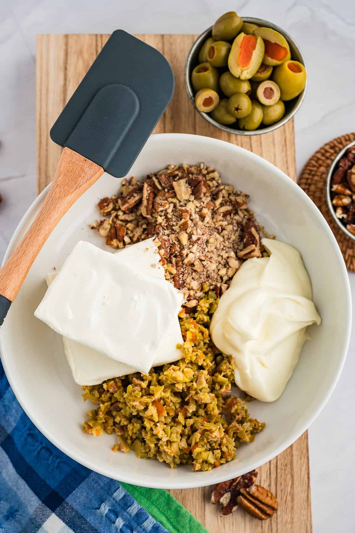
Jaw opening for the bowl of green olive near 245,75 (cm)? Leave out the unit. 9
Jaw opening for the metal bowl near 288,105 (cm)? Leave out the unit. 9
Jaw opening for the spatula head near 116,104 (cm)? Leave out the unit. 6
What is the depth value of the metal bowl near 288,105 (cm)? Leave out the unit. 48
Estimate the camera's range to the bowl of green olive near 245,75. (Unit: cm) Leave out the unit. 45
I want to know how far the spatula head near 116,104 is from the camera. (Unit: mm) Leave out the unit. 430
